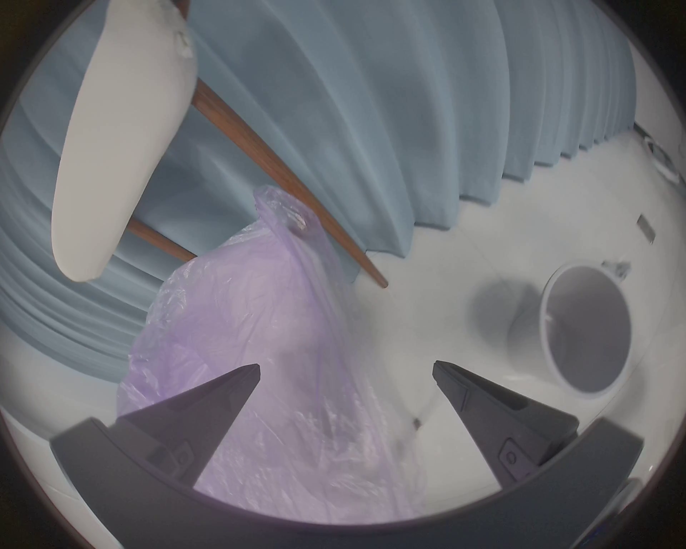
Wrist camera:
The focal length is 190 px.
The depth of pixel 444,221 is 52.6 cm.
The 3D distance between pixel 431,248 and pixel 444,221 comes to 9.5 cm.
The difference in camera distance, pixel 431,248 minus pixel 391,163, is 20.0 cm.
Looking at pixel 200,208 and pixel 205,145, what sits nearer the lens is pixel 205,145.
Between pixel 254,138 and pixel 245,165, the greater distance from the camera belongs to pixel 245,165.
